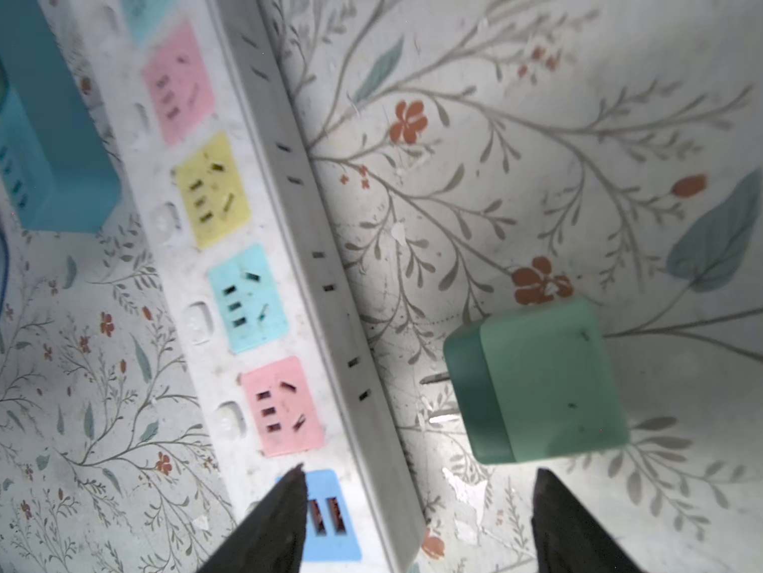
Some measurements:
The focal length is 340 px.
Which direction, right or left from the camera's perspective, does the white power strip travel if someone pushes it directly away from the mint-green USB charger plug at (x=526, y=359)?
left
From the camera's view, which side of the mint-green USB charger plug should you push, right or left, to slide it toward the white power strip?
right
